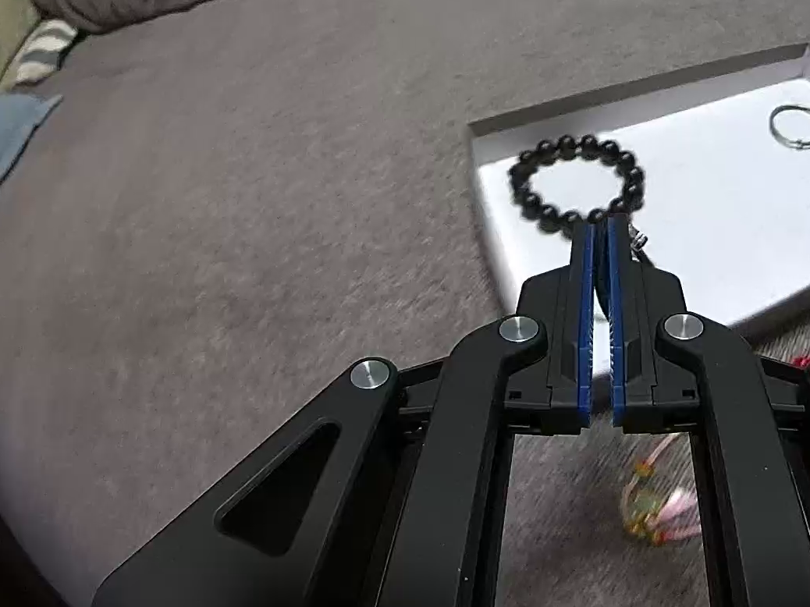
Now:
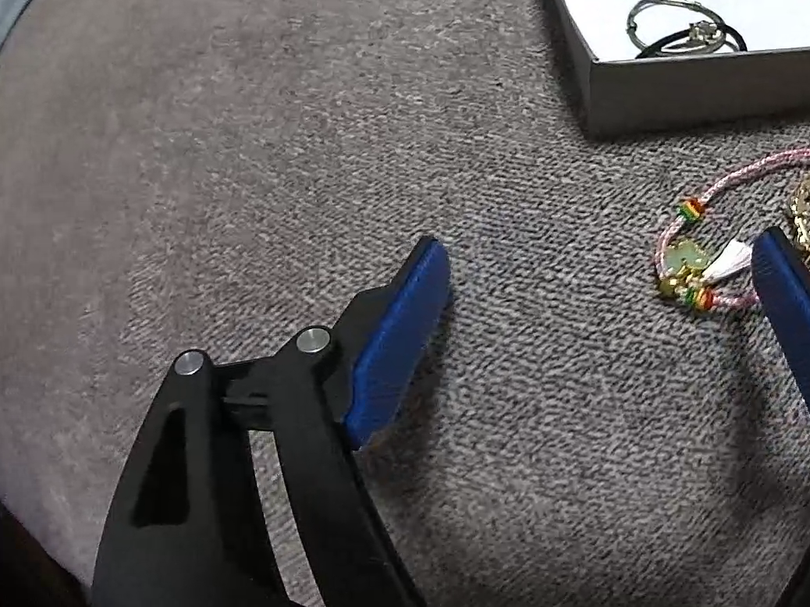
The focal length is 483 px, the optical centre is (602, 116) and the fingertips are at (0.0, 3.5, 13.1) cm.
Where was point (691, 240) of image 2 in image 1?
[646, 490]
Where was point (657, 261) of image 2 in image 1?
[621, 510]
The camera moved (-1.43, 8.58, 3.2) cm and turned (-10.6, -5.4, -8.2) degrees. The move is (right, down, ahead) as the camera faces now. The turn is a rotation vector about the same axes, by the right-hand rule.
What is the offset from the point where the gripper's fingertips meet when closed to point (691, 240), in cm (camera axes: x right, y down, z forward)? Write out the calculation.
In image 1: (646, 490)
Lens distortion: too large to triangulate
Depth ~ 14.6 cm
Right of the camera ~ 2.8 cm
Down from the camera ~ 3.9 cm
From the fingertips = (right, down, depth) - fingertips = (2.8, 3.9, 14.6) - (0.0, 3.5, 13.1) = (2.8, 0.4, 1.5) cm
Between the fingers? maybe
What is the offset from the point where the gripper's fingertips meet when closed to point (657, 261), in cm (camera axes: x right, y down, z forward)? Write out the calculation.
In image 1: (621, 510)
Lens distortion: too large to triangulate
Depth ~ 13.8 cm
Right of the camera ~ 1.6 cm
Down from the camera ~ 4.3 cm
From the fingertips = (right, down, depth) - fingertips = (1.6, 4.3, 13.8) - (0.0, 3.5, 13.1) = (1.6, 0.8, 0.7) cm
Between the fingers? maybe
